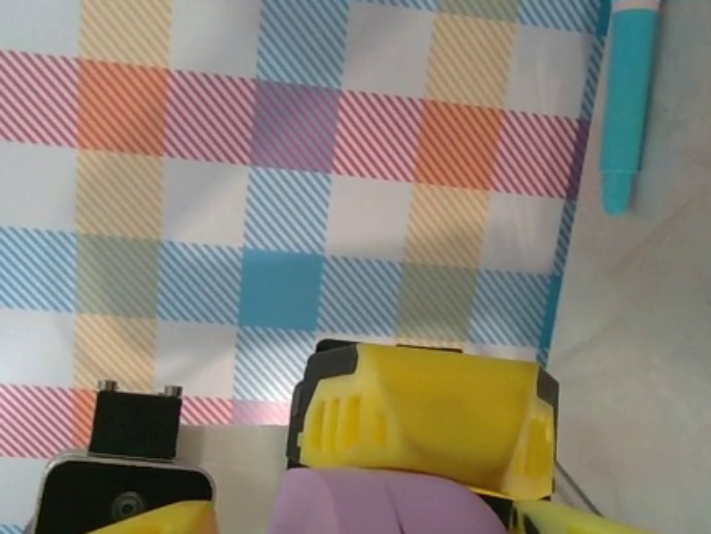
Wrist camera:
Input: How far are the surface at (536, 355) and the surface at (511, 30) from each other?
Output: 36.2 centimetres
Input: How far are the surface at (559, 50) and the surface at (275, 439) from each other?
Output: 62.5 centimetres
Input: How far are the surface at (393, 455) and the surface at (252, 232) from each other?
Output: 59.8 centimetres
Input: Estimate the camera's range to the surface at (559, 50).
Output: 69.2 centimetres
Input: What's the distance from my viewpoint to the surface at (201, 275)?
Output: 69.4 centimetres
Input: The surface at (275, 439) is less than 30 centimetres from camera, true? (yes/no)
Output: yes
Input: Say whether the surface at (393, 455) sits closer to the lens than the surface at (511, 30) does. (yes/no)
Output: yes
